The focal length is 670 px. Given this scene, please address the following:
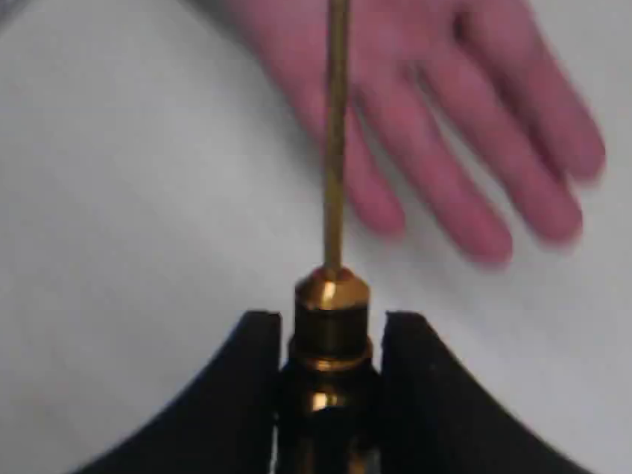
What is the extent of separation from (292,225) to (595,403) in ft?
0.531

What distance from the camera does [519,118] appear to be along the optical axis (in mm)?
227

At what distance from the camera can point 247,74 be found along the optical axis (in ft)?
1.134

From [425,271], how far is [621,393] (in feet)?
0.335

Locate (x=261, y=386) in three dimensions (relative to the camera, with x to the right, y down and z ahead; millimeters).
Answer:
(-7, 20, 92)

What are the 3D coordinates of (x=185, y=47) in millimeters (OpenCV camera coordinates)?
(-69, -100, 351)

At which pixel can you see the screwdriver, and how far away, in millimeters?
(331,337), 107 millimeters

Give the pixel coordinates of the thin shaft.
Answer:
(335, 112)

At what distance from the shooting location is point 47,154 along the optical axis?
1.143 feet

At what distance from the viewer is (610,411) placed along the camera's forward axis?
0.304 meters

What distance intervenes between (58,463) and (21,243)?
109 millimetres

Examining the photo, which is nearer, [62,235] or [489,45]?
[489,45]

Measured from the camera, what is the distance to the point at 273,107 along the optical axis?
1.120 ft

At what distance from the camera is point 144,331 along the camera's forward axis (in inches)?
12.91

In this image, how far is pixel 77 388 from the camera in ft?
1.070

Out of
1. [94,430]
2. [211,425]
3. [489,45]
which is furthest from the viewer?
[94,430]

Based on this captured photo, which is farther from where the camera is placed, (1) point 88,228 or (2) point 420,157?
(1) point 88,228

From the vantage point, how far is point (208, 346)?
1.062ft

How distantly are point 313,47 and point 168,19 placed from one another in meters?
0.161
